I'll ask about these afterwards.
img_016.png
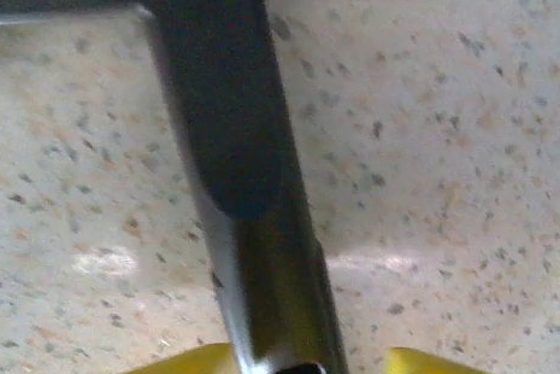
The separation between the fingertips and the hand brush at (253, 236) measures 3.3 centimetres.
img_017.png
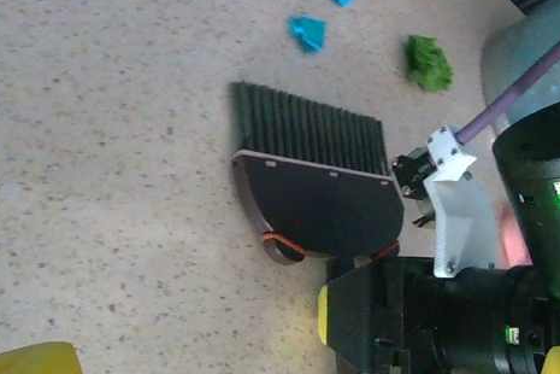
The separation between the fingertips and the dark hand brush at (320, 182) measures 23.2 centimetres.
